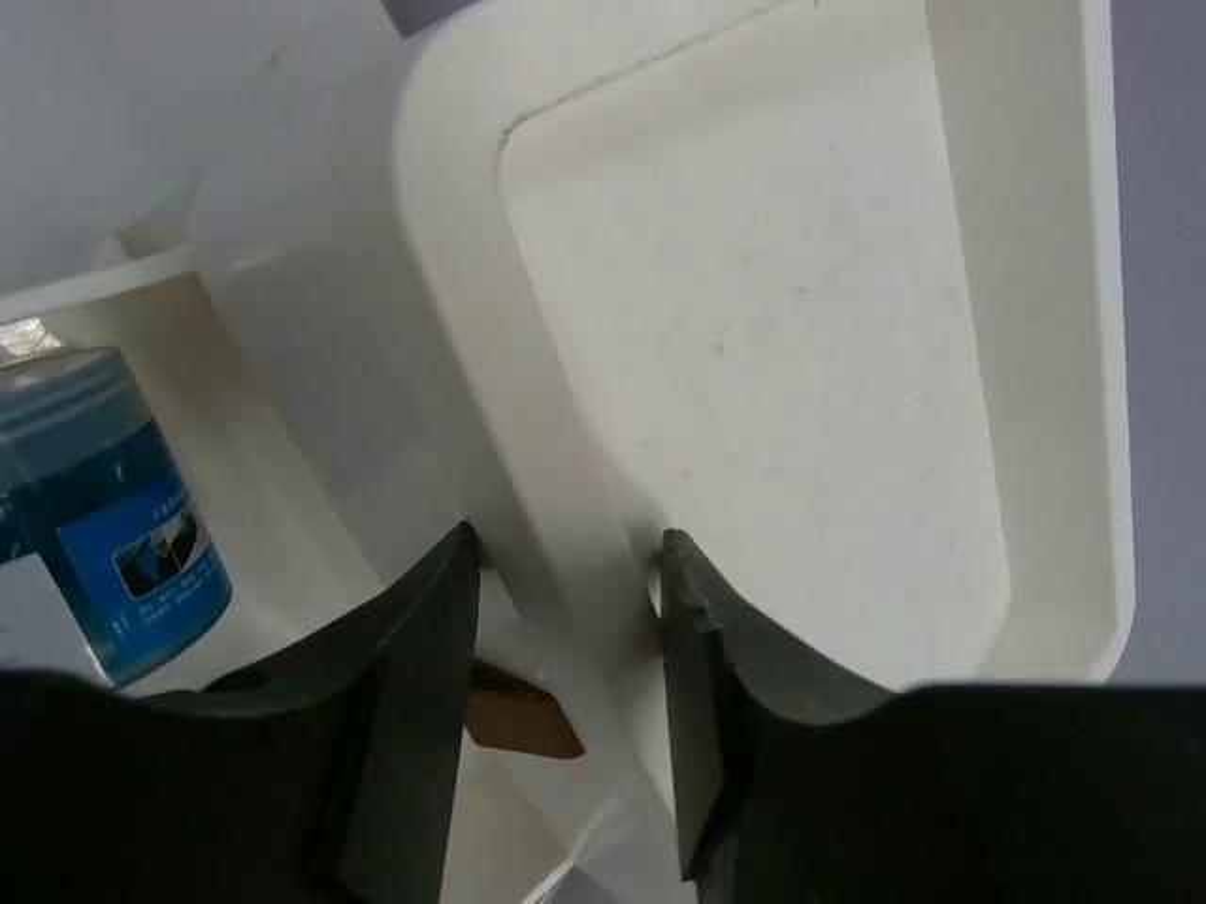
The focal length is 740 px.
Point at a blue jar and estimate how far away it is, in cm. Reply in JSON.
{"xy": [95, 494], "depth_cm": 16.2}
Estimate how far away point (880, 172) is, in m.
0.205
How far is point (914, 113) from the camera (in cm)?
21.4
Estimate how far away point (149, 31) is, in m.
0.277
